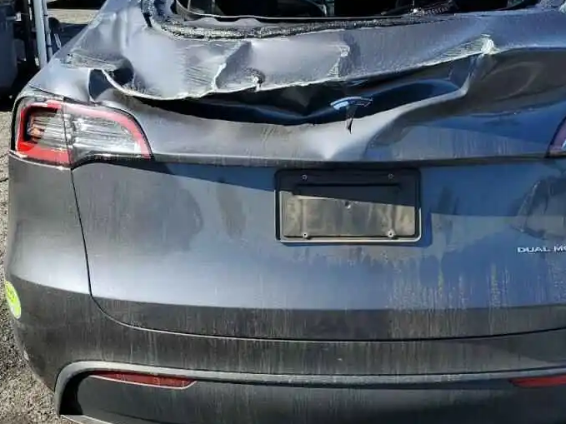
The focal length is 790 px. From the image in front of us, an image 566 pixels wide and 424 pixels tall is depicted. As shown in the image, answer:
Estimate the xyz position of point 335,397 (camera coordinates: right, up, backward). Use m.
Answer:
(0.13, -0.45, -1.93)

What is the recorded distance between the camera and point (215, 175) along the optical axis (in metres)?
1.94

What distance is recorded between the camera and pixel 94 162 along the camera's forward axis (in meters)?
2.04

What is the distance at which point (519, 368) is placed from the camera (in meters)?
1.88

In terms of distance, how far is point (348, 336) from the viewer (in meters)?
1.90

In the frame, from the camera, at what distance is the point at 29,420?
9.65 ft

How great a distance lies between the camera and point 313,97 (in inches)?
73.7

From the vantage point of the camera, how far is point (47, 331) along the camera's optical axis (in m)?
2.15

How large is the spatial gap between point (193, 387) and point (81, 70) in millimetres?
876

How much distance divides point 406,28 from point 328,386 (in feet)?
3.11

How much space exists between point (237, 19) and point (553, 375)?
1.36 metres

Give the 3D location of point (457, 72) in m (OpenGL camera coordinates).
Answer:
(0.41, 0.33, -1.83)

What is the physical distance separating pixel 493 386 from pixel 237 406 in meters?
0.62

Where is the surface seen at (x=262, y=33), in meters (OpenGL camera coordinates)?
(-0.06, 0.48, -2.13)

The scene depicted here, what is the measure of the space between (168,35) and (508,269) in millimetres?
1127

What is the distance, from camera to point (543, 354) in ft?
6.15

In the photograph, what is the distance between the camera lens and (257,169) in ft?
6.25

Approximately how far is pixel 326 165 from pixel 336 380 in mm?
521
